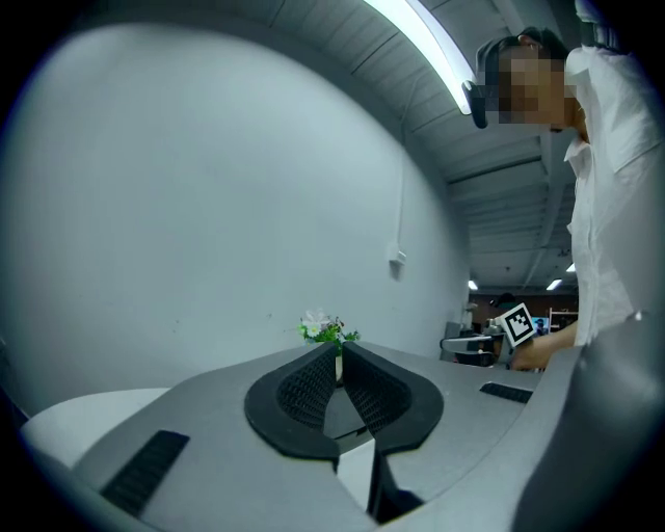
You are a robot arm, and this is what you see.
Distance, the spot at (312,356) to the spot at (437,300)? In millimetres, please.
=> 1343 mm
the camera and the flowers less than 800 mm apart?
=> Yes
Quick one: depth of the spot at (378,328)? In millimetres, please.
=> 687 mm
